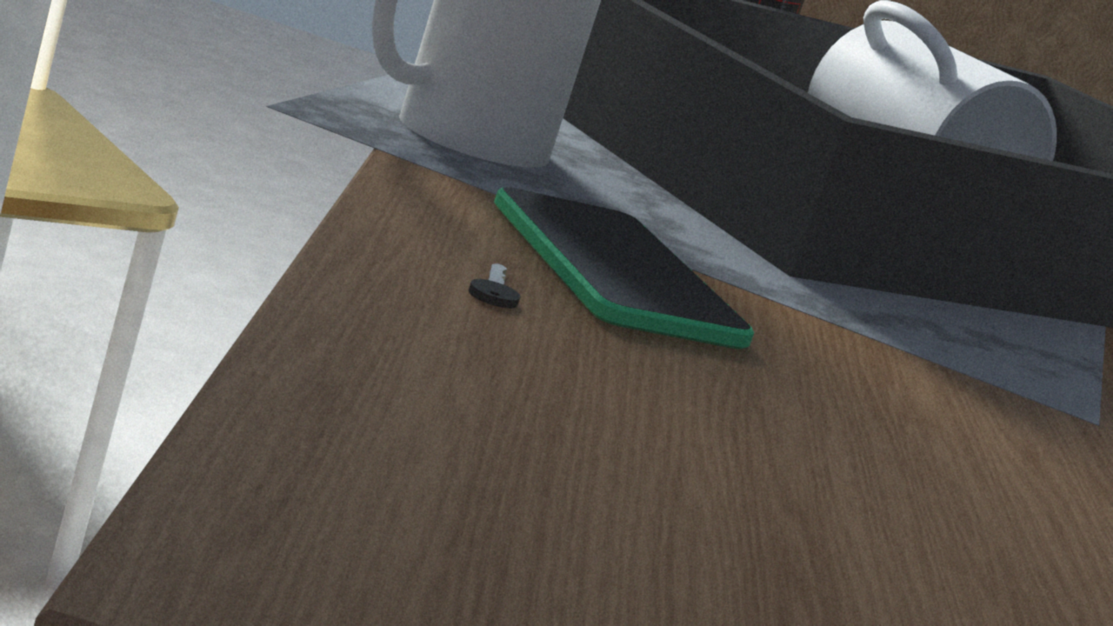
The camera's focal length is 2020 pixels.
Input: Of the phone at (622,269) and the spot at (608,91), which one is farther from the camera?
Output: the spot at (608,91)
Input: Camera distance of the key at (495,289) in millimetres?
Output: about 740 millimeters
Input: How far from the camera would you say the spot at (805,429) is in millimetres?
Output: about 711 millimeters
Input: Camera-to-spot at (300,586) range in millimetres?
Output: about 475 millimeters
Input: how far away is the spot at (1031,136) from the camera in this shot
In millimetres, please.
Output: about 1136 millimeters
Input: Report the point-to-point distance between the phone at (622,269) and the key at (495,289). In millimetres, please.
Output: about 79 millimeters
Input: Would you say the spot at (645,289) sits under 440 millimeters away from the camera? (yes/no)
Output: no
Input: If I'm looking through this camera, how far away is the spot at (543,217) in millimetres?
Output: about 842 millimeters
